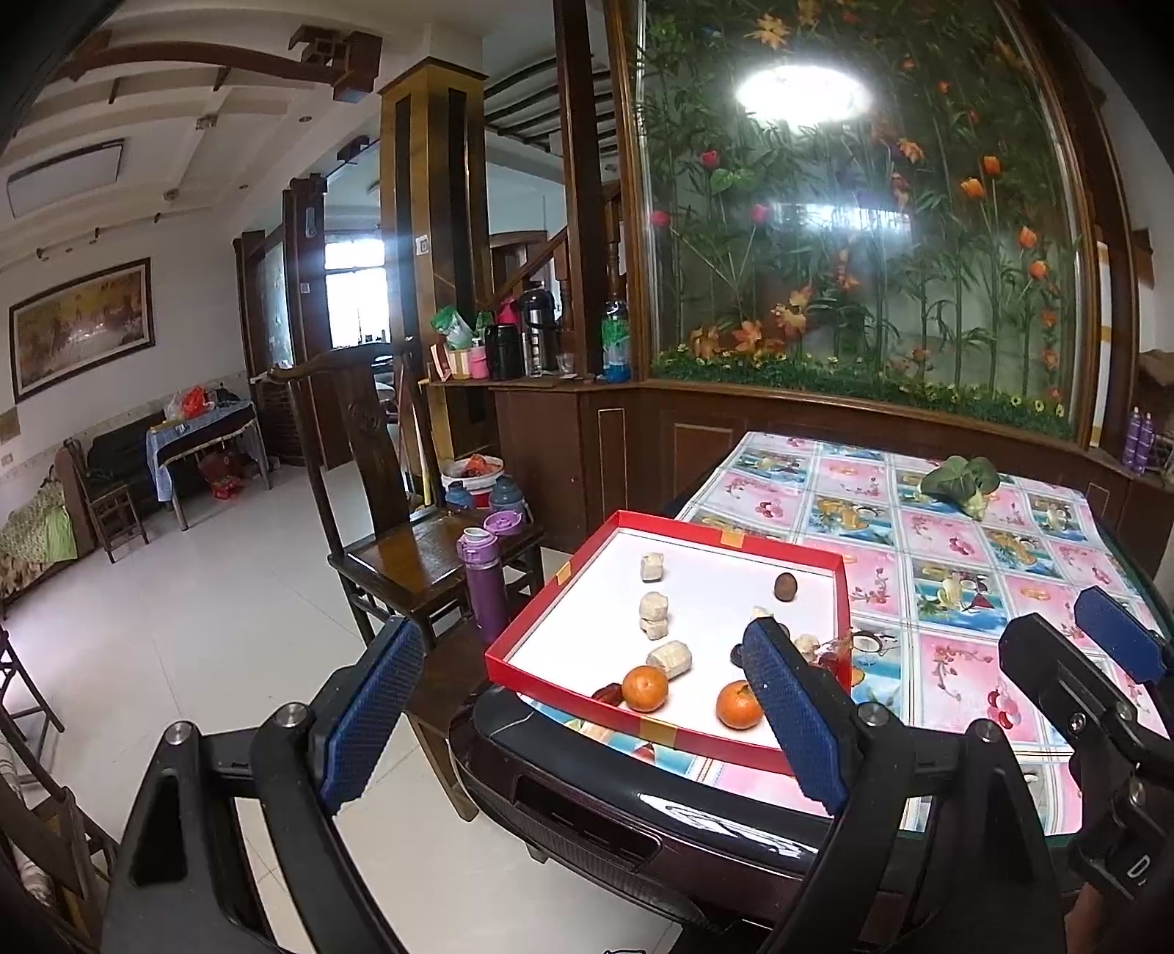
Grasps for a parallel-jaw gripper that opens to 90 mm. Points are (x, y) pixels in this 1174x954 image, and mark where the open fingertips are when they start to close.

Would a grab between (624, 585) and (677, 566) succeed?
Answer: Yes

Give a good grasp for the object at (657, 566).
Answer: [[627, 567], [678, 585]]

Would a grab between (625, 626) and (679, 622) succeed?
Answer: Yes

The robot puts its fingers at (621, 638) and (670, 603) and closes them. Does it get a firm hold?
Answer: Yes

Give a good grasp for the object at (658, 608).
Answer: [[627, 625], [678, 622]]

